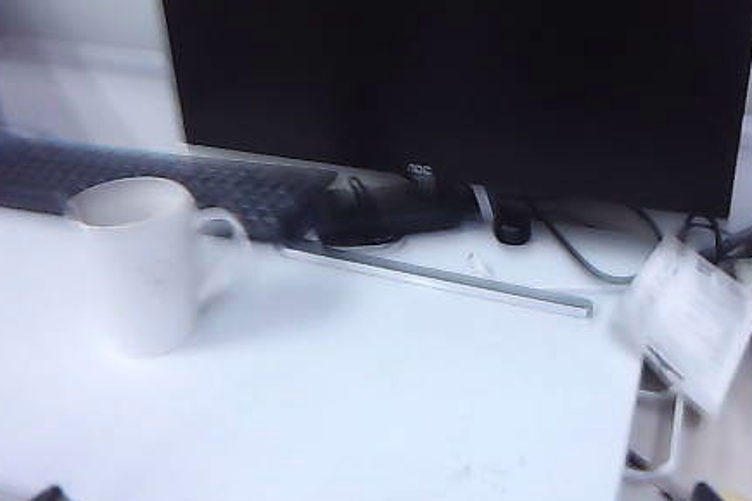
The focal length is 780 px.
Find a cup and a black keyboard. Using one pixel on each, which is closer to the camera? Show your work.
Cup: at (144, 240), depth ≈ 57.6 cm
Black keyboard: at (2, 168), depth ≈ 89.2 cm
Compare the depths: 57.6 < 89.2
Closer: cup
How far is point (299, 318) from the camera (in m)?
0.675
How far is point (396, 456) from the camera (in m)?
0.531
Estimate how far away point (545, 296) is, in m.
0.703
